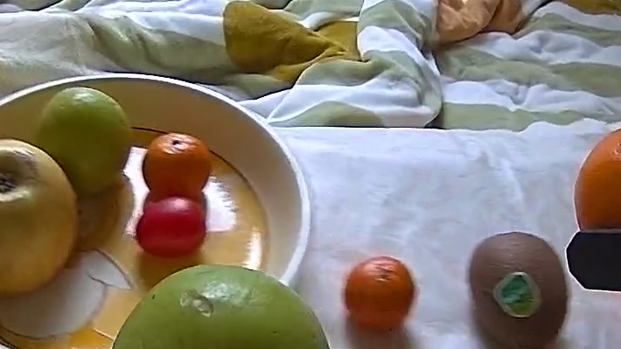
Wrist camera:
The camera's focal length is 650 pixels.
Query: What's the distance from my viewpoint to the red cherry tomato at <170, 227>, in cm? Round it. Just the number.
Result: 30
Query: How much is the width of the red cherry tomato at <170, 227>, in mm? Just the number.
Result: 32
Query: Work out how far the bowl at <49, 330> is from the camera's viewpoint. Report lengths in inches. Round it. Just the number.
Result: 11
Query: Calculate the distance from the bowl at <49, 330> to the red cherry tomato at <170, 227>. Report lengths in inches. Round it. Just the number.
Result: 3
